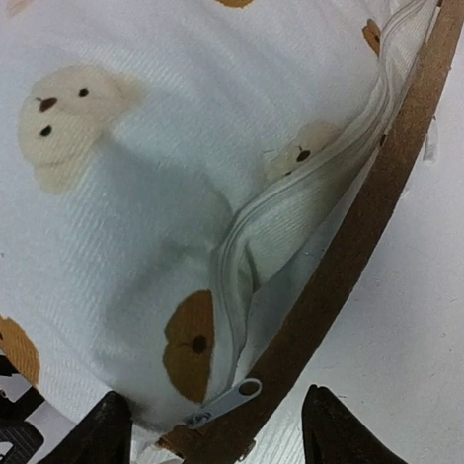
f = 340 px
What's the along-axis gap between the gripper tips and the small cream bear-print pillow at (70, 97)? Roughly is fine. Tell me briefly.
Estimated 30 mm.
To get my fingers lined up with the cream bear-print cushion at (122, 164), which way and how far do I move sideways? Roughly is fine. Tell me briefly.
Looks like 23 mm left.
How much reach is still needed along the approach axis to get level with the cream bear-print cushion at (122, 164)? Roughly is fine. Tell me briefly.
17 mm from the fingertips.
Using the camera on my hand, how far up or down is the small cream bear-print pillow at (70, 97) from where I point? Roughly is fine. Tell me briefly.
Looks like 86 mm up.
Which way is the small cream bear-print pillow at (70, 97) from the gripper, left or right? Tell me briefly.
Should be left.
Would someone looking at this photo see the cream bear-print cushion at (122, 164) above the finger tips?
Yes.
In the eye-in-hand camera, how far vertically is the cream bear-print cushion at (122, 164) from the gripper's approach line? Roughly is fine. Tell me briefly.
68 mm up in the wrist view.
